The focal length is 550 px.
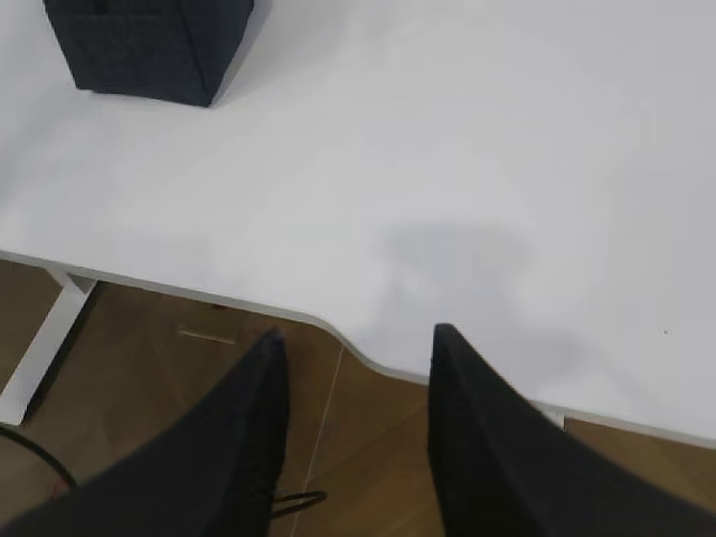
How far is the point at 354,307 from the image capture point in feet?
1.221

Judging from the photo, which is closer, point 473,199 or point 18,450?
point 473,199

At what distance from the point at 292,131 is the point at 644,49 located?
32.5 centimetres

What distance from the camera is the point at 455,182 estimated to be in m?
0.426

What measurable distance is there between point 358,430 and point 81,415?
1.929 ft

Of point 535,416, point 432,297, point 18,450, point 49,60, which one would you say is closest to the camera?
point 535,416

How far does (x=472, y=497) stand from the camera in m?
0.085

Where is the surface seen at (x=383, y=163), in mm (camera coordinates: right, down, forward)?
(18, -67, 438)

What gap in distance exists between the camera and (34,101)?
1.589ft

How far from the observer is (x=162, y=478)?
0.067 meters

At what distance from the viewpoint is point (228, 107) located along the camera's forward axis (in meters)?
0.474

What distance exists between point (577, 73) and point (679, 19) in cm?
12.9

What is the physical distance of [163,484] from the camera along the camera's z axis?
0.216ft

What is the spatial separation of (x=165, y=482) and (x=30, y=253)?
1.310ft

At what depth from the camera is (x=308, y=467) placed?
1106mm

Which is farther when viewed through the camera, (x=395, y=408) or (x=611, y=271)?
(x=395, y=408)

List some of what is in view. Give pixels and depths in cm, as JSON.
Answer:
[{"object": "white table leg", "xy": [45, 337], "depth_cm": 122.6}]

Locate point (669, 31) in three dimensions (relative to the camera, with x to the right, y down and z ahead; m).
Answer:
(0.285, -0.199, 0.510)
